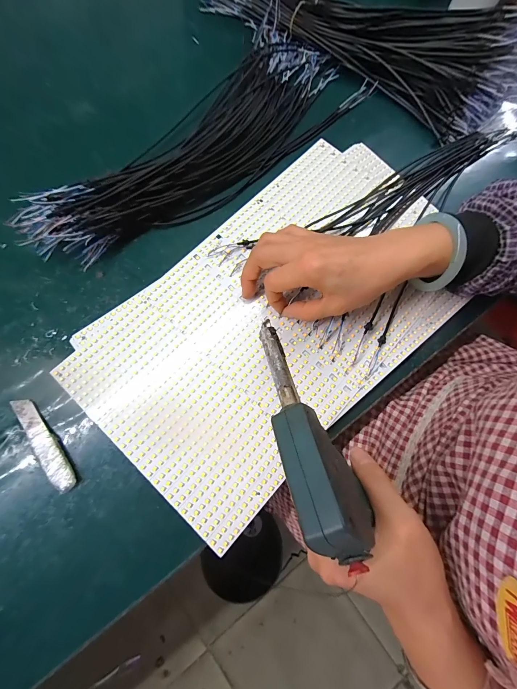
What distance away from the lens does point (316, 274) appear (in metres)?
0.240

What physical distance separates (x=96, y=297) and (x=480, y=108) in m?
0.545

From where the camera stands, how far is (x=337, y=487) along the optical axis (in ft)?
0.554

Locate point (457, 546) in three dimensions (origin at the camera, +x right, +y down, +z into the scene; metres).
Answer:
(0.139, 0.142, 0.203)

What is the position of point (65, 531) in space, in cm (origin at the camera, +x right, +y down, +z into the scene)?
(-17.6, 17.1, 26.5)

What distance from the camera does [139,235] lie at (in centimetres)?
34.8

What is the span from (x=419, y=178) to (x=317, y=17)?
28.5 cm

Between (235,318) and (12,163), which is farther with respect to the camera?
(12,163)

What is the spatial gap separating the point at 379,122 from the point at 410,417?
0.410m

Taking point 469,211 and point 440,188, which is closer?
point 469,211

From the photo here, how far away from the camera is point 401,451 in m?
0.334

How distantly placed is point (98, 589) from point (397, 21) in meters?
0.727

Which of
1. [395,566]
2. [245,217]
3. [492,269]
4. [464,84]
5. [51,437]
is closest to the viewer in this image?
[395,566]

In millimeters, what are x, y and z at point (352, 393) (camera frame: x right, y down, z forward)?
(94, 50, 293)

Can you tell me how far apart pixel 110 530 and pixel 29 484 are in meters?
0.093

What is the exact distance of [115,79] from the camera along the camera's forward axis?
0.403 m

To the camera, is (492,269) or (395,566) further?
(492,269)

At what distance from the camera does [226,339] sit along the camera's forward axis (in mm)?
304

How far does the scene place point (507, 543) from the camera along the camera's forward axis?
16.5cm

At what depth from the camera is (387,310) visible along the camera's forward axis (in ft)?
1.038

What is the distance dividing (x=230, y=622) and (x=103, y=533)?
91.7 cm

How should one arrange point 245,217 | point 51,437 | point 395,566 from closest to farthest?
point 395,566, point 51,437, point 245,217

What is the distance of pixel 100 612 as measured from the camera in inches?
9.71
